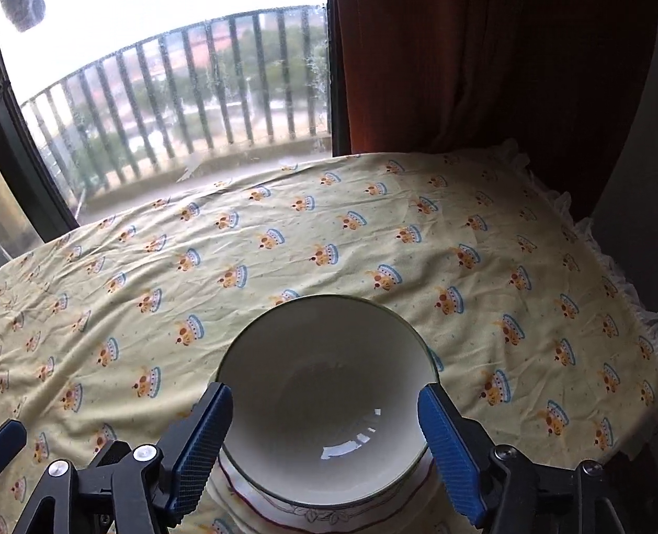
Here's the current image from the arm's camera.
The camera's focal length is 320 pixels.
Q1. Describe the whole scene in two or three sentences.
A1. An empty, pale bowl sits on a surface covered with a light yellow cloth printed with small cartoon figures, with blue-padded gripper fingers on either side of it. Behind it, a window looks out on a dark railing with blurred greenery beyond. A reddish-brown curtain hangs to the right of the window.

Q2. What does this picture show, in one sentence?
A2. It shows a gripper with blue-padded fingers positioned around an empty bowl on a patterned cloth near a window.

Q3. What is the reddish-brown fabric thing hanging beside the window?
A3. A curtain

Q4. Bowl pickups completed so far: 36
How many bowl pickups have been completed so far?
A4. 36 pickups

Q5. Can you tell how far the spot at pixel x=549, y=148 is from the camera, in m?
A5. About 0.490m

